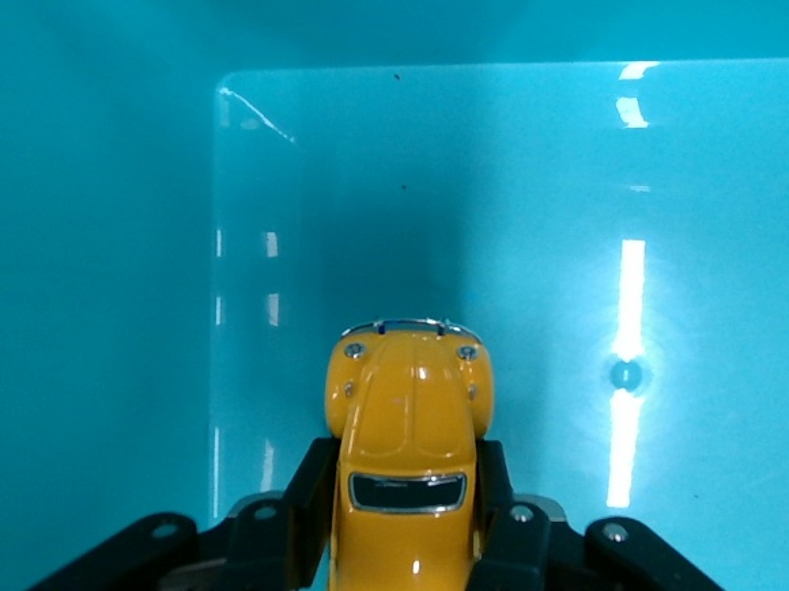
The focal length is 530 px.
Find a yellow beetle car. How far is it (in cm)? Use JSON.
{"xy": [410, 383], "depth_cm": 13.7}
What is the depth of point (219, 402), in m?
0.190
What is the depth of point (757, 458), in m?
0.177
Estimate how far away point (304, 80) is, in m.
0.188
